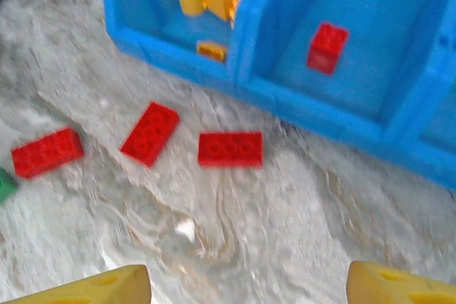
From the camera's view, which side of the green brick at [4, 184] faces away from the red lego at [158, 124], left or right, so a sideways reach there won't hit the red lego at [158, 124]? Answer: left
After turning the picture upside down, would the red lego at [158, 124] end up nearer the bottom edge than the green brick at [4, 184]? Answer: yes
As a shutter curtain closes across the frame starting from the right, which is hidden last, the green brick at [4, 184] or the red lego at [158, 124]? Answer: the green brick
